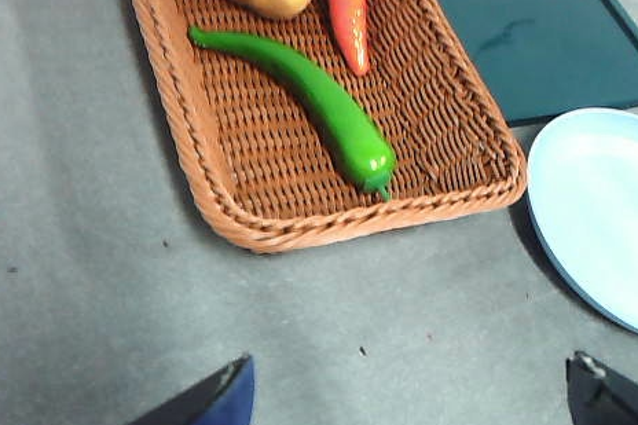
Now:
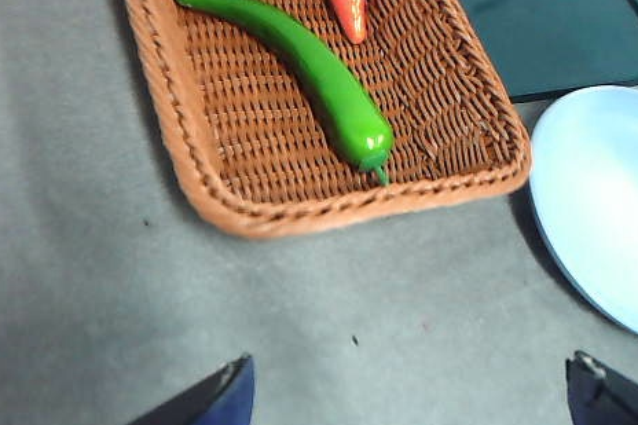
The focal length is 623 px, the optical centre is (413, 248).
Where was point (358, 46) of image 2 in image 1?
[362, 77]
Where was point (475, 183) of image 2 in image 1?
[472, 198]
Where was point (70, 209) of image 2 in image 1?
[96, 232]
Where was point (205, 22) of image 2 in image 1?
[219, 60]
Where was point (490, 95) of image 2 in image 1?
[485, 117]
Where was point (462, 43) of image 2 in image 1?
[458, 70]
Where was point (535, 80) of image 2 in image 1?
[535, 106]
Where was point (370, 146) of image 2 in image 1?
[373, 167]
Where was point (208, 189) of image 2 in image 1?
[221, 207]
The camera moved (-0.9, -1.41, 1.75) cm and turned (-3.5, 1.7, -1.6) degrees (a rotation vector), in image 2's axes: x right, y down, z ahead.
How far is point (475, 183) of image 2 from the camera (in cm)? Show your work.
Same point in image 1: (472, 198)
Lens distortion: small
With the camera's turn undone = (472, 198) rotated by (3.5, -1.7, 1.6) degrees = (456, 161)
Disparity in y = 161 - 183 = -22 px
Pixels from centre = 161 - 248 = -87 px
Depth = (focal length × move down - pixels from centre × move ahead) / disparity = (623 × (-1.41) - (-87) × 1.75) / (-22) = (-878.43 - (-152.25)) / (-22) = -726.18 / (-22) = 33.0 cm
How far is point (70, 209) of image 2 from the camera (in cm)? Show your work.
Same point in image 1: (96, 232)
Lens distortion: small
With the camera's turn undone = (96, 232) rotated by (3.5, -1.7, 1.6) degrees = (72, 184)
Disparity in y = 184 - 209 = -25 px
Pixels from centre = 184 - 248 = -64 px
Depth = (focal length × move down - pixels from centre × move ahead) / disparity = (623 × (-1.41) - (-64) × 1.75) / (-25) = (-878.43 - (-112)) / (-25) = -766.43 / (-25) = 30.7 cm
